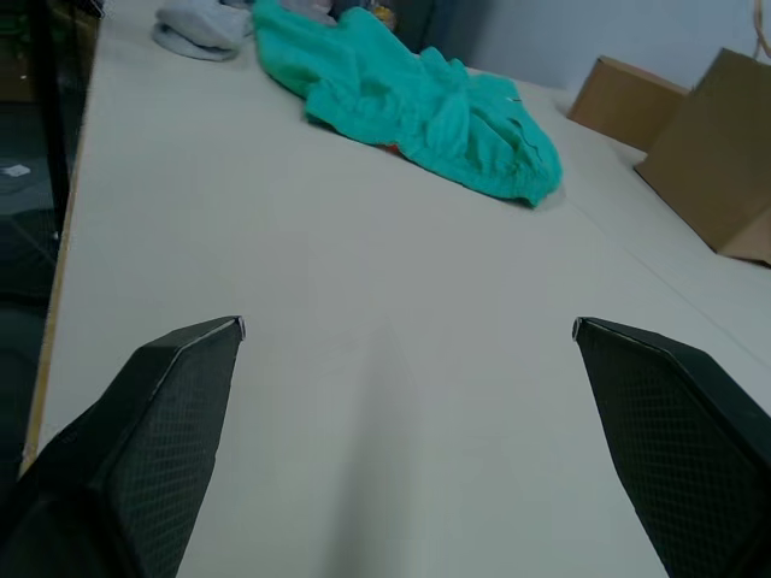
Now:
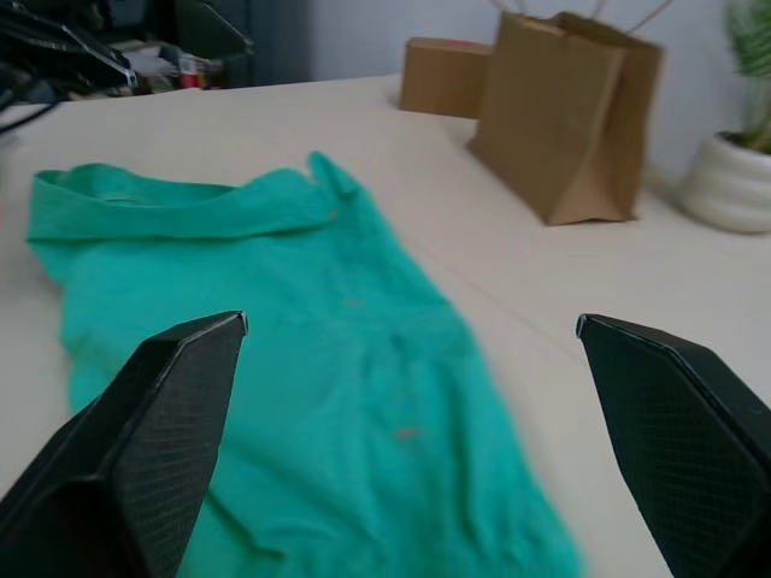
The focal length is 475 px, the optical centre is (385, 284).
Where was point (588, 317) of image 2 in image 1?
on the gripper
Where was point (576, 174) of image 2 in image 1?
[761, 214]
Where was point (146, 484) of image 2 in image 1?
on the gripper
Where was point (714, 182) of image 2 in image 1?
out of view
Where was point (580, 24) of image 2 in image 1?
out of view
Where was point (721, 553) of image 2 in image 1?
on the gripper
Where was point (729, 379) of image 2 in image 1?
on the gripper
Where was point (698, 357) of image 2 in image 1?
on the gripper
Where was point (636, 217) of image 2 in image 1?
out of view
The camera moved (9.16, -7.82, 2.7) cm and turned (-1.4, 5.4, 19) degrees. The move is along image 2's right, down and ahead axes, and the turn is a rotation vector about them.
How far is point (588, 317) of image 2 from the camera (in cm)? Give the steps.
Same point in image 1: it moves with the camera, so can't triangulate
Depth by eye ≈ 10.1 cm
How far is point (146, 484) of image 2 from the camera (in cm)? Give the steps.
Same point in image 1: it moves with the camera, so can't triangulate
Depth by eye ≈ 6.1 cm
